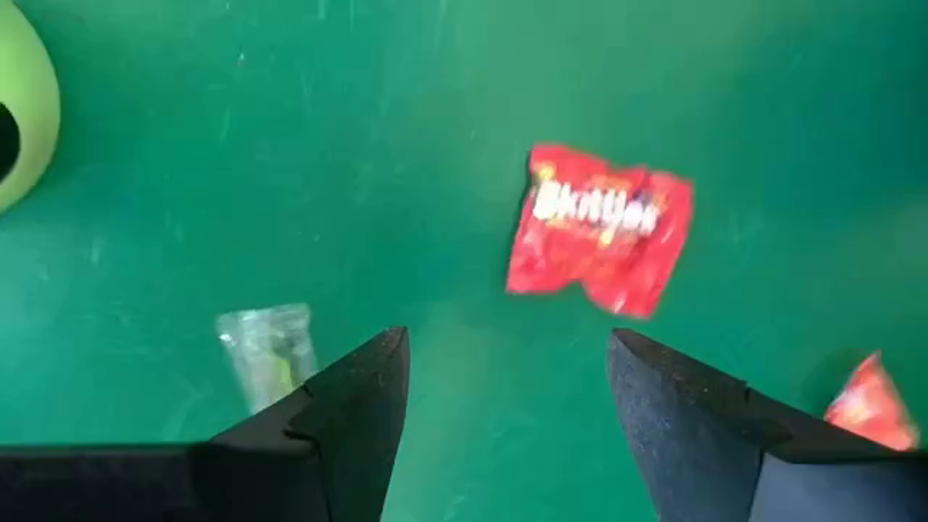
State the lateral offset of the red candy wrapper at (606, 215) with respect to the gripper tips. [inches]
About 2.1in right, I think.
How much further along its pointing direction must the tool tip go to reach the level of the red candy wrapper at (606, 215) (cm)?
Estimated 11.2cm.
